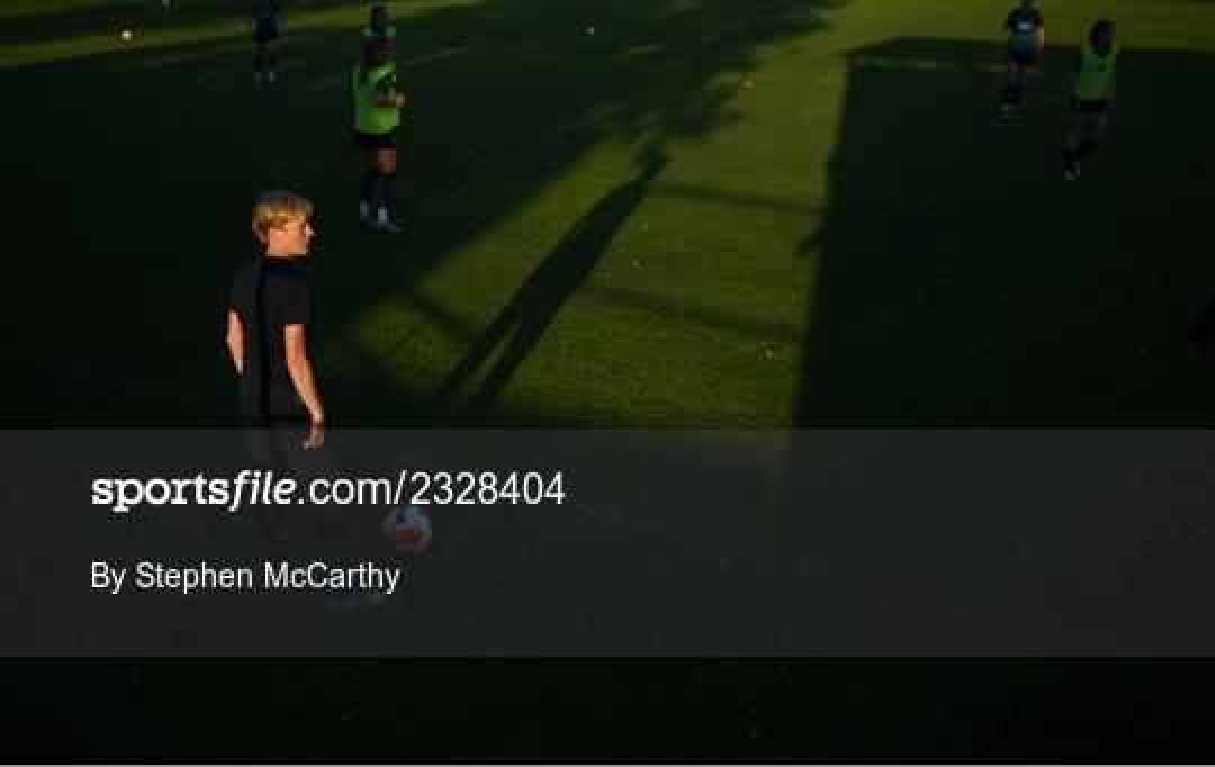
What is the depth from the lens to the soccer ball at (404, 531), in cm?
561.3
